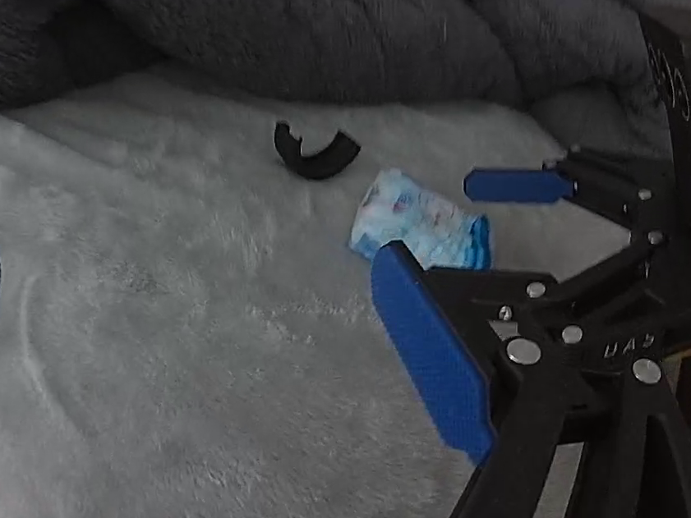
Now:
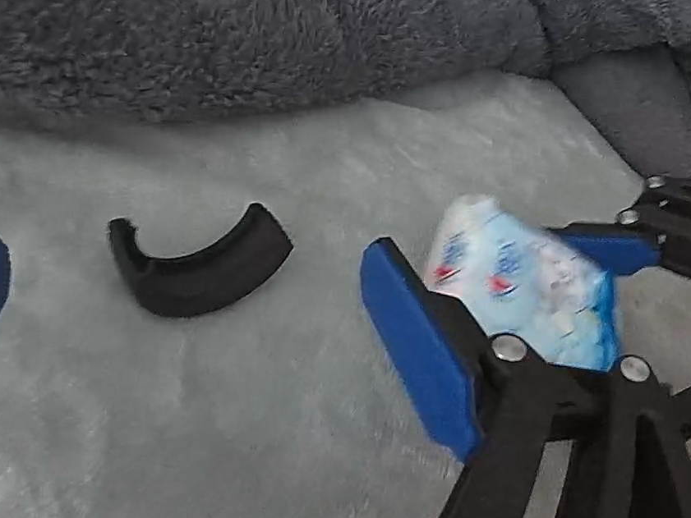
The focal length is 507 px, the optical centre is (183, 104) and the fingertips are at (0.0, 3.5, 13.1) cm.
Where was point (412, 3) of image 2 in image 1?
[422, 47]
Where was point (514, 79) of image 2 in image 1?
[495, 105]
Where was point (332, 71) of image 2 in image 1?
[376, 80]
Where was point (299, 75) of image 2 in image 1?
[359, 77]
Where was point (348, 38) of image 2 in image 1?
[386, 61]
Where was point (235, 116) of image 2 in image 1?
[321, 101]
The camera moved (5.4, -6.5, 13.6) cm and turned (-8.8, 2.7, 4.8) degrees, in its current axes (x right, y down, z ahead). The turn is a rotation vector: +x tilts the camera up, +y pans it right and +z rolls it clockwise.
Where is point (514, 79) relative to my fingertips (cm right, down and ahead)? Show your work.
In image 1: (495, 105)
Lens distortion: noticeable, but triangulation still works here
With the camera's turn undone = (495, 105) rotated by (8.8, -2.7, -4.8) degrees = (463, 3)
Shift in y = 3 − 79 = -76 px
Pixels from centre = 3 − 104 = -101 px
Depth = (focal length × move down − pixels from centre × move ahead) ÷ shift = (507 × (-6.5) − (-101) × 13.6) ÷ (-76) = (-3295.5 − (-1373.6)) ÷ (-76) = -1921.9 ÷ (-76) = 25.3 cm
Right of the camera ≈ 19.6 cm
Down from the camera ≈ -1.5 cm
From the fingertips = (right, down, depth) − fingertips = (19.6, -1.5, 25.3) − (0.0, 3.5, 13.1) = (19.6, -5.0, 12.2) cm
Between the fingers? no
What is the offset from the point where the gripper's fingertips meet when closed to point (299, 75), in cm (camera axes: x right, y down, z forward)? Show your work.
In image 1: (359, 77)
Lens distortion: small
With the camera's turn undone = (359, 77) rotated by (8.8, -2.7, -4.8) degrees = (330, -15)
Shift in y = -15 − 75 = -90 px
Pixels from centre = -15 − 104 = -119 px
Depth = (focal length × move down − pixels from centre × move ahead) ÷ shift = (507 × (-6.5) − (-119) × 13.6) ÷ (-90) = (-3295.5 − (-1618.4)) ÷ (-90) = -1677.1 ÷ (-90) = 18.6 cm
Right of the camera = (x − centre x) × depth ÷ focal length = (299 − 183) × 18.6 ÷ 507 = 4.3 cm
Down from the camera = (y − centre y) × depth ÷ focal length = (75 − 104) × 18.6 ÷ 507 = -1.1 cm
From the fingertips = (right, down, depth) − fingertips = (4.3, -1.1, 18.6) − (0.0, 3.5, 13.1) = (4.3, -4.6, 5.5) cm
Between the fingers? no
